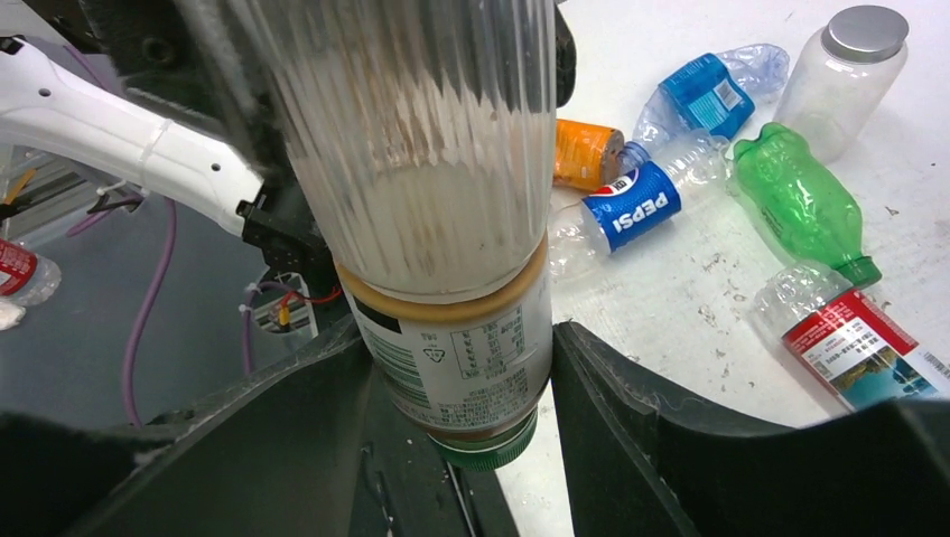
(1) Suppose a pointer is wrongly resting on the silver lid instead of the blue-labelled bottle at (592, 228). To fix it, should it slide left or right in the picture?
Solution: left
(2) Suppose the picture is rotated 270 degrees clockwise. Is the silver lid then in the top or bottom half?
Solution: top
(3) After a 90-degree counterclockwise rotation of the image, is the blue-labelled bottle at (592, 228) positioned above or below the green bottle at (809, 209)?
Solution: below
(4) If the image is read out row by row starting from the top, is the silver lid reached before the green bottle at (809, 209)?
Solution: yes
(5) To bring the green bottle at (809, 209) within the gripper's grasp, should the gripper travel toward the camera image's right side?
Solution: yes
